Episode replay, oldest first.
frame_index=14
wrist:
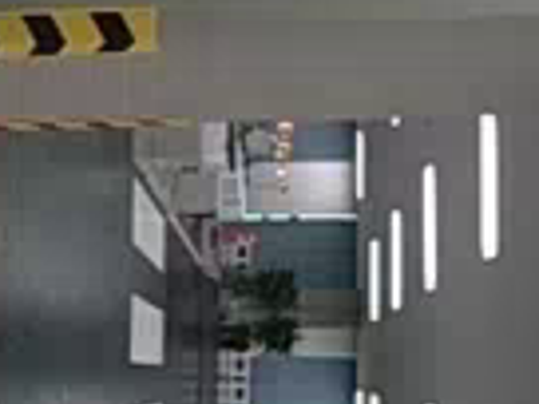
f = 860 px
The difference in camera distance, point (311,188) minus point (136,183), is 4.2 metres.
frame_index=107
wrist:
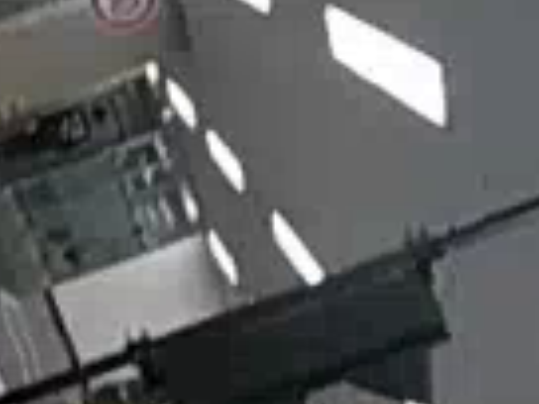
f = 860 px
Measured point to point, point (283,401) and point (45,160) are 6.6 metres apart.
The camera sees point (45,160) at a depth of 8.3 metres.
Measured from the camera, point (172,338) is 2.1 metres away.
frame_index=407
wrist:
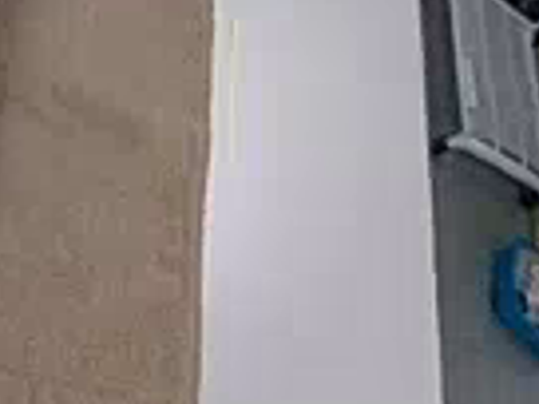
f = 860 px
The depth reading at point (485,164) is 2.4 metres.
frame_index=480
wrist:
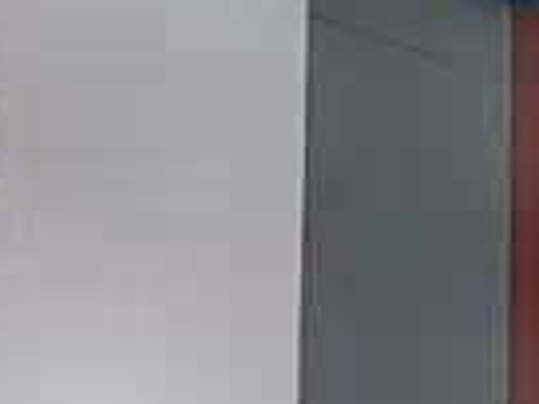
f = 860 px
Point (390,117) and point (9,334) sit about 1.6 metres from each other.
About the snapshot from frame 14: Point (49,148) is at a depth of 4.4 metres.
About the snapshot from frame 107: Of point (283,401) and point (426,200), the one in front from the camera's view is point (283,401).
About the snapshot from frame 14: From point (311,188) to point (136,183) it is 4.5 metres.
